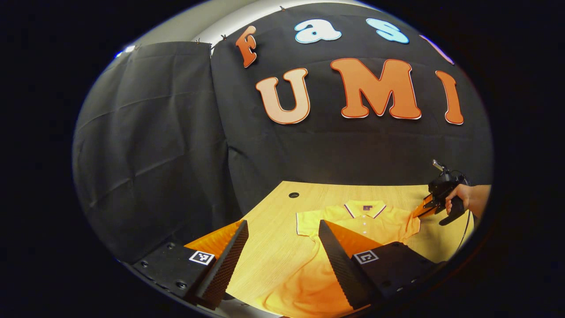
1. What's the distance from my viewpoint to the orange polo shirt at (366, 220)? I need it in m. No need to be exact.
0.43 metres
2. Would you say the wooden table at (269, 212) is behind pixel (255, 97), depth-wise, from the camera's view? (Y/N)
N
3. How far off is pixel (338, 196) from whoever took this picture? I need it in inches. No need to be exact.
26 inches
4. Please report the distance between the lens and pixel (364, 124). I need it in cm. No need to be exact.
55 centimetres
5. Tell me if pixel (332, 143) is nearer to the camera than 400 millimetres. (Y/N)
N
